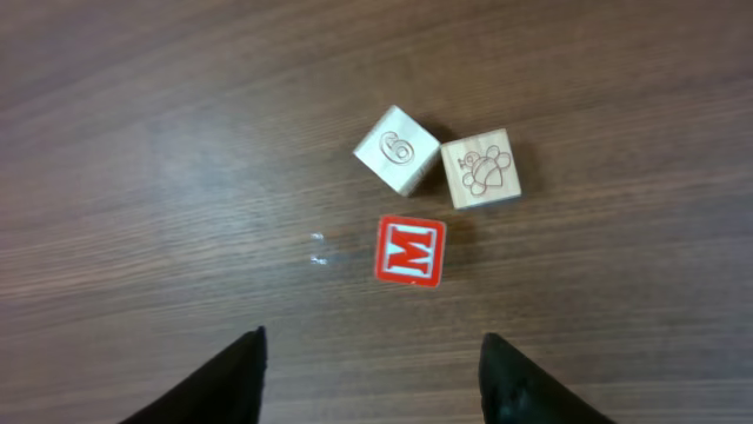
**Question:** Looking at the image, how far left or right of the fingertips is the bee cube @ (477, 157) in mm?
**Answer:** 46 mm right

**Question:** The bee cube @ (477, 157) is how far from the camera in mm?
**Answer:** About 171 mm

